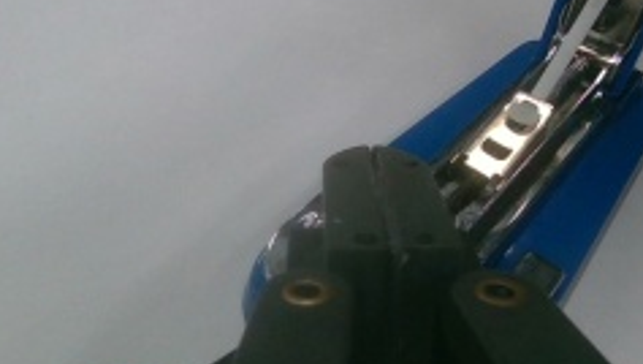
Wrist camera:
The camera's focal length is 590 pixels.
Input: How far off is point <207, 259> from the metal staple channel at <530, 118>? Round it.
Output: 8 cm.
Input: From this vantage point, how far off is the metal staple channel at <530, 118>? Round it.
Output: 13 cm.
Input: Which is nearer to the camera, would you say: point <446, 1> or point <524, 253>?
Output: Point <524, 253>.
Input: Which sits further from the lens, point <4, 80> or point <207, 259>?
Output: Point <4, 80>.
